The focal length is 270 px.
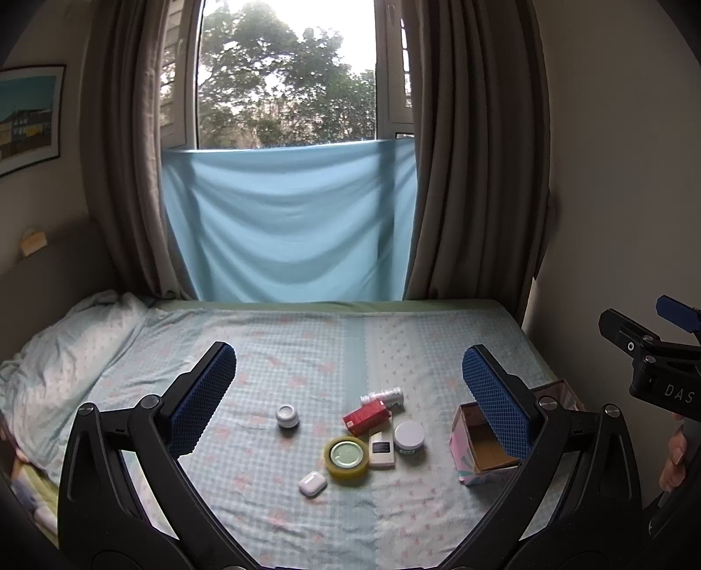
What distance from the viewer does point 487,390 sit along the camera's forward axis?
9.1cm

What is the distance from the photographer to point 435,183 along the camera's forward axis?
88.8 centimetres

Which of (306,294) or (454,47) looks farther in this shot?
(306,294)

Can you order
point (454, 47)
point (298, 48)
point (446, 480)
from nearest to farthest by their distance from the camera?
point (446, 480)
point (454, 47)
point (298, 48)

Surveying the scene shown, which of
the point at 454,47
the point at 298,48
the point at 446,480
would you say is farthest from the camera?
the point at 298,48

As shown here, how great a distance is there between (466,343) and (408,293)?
36.1 cm

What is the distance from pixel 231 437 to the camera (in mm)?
519

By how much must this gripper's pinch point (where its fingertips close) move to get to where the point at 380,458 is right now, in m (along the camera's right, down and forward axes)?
(0.066, 0.376, 0.346)

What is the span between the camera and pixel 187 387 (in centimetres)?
7.9

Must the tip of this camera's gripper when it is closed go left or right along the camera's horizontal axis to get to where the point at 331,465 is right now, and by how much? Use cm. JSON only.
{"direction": "left", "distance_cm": 3.9}

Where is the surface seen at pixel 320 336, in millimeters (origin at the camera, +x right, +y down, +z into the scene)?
(-101, 224, 883)

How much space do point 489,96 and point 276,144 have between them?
35.27 inches

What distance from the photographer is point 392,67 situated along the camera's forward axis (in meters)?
0.89

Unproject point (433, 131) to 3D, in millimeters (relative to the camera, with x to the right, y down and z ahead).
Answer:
(292, -481, 828)

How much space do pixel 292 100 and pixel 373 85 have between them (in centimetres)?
35.5

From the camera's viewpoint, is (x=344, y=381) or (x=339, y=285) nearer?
(x=344, y=381)

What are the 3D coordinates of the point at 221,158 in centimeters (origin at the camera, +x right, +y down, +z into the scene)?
(-58.2, -49.5, 104.3)

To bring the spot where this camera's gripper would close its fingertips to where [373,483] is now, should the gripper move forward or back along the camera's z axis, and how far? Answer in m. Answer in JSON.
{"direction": "forward", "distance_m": 0.302}

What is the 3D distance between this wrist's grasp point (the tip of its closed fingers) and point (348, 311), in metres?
0.88

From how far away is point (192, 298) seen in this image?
4.169 ft

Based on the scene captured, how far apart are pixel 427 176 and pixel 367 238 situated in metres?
0.41

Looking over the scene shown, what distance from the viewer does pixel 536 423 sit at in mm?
60

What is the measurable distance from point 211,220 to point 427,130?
1.02m

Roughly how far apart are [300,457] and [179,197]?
1.22 meters

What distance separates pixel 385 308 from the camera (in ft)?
3.31

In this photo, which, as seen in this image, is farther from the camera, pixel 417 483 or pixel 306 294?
pixel 306 294

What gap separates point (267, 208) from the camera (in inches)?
44.79
